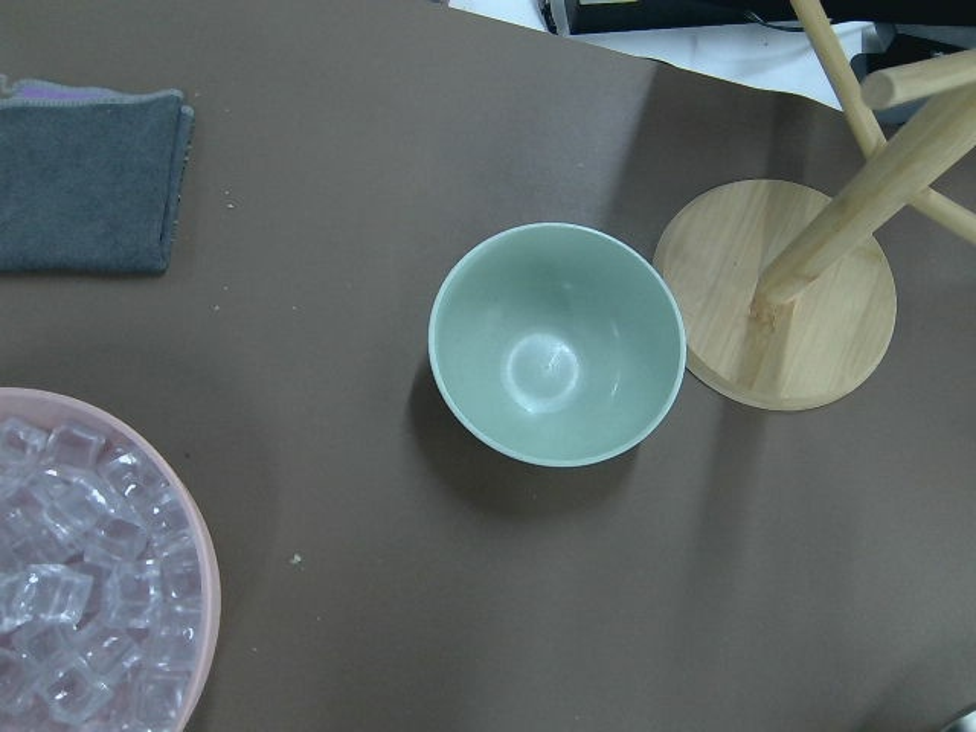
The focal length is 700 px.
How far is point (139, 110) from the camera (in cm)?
44.9
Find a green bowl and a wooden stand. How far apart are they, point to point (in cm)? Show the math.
Green bowl: pixel (557, 331), depth ≈ 41.7 cm
Wooden stand: pixel (773, 267), depth ≈ 40.7 cm
Difference across the image ≈ 12.9 cm
Depth difference = 41.7 − 40.7 = 1.0 cm
Distance = √(difference across the image² + depth difference²) = √(12.9² + 1.0²) = 12.9 cm
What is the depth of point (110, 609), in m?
0.323
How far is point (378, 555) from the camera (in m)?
0.386
